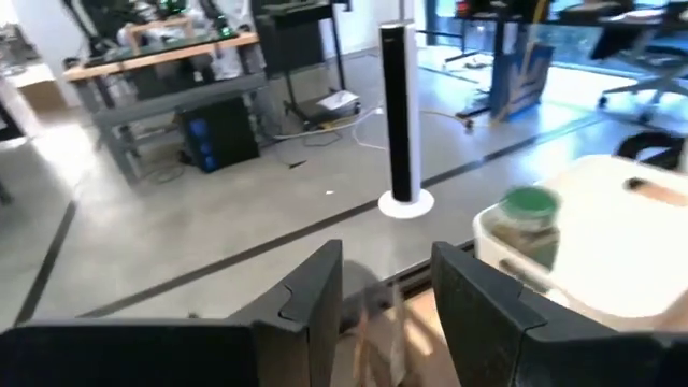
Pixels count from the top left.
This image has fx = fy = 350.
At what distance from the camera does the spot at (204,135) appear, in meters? 2.429
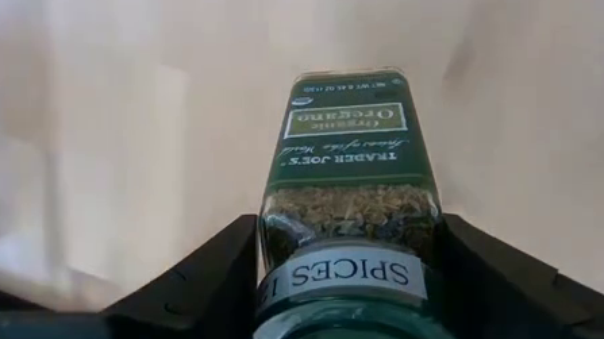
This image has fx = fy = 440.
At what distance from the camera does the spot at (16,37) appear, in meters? 0.272
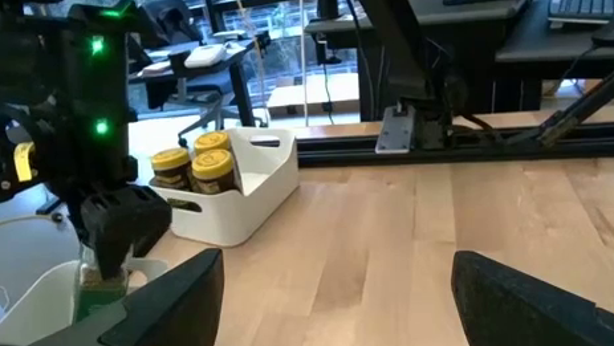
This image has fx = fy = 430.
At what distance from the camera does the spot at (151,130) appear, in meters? 3.374
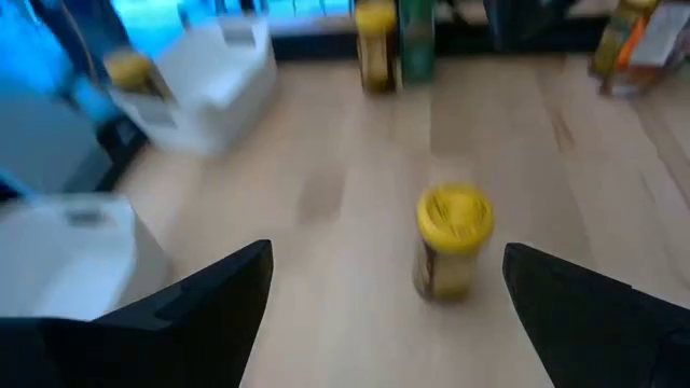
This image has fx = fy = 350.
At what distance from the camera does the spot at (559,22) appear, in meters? 0.503
